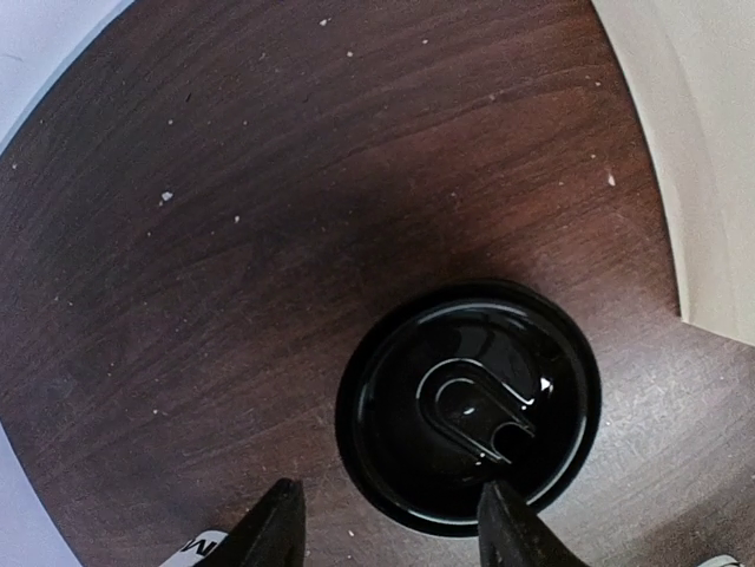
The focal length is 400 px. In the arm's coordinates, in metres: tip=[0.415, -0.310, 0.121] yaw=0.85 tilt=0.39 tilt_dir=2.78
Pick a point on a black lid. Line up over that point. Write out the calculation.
Black lid: at (470, 389)
Where the gripper would land: (410, 434)
Offset right in the image ≈ 0.021 m
Offset up in the image ≈ 0.017 m
Image right, in the arm's axes = (cos(yaw), sin(yaw)) = (cos(0.85), sin(0.85)) = (0.660, 0.751)
Image up, in the arm's axes = (-sin(yaw), cos(yaw)) = (-0.751, 0.660)
Move = offset right * image right + offset up * image up = 0.021 * (0.660, 0.751) + 0.017 * (-0.751, 0.660) = (0.001, 0.027) m
New position = tip + move = (0.415, -0.310) + (0.001, 0.027) = (0.416, -0.283) m
Length of the move = sqrt(0.001^2 + 0.027^2) = 0.027 m
Lined up before moving (within 0.02 m)? 0.027 >= 0.02, so no
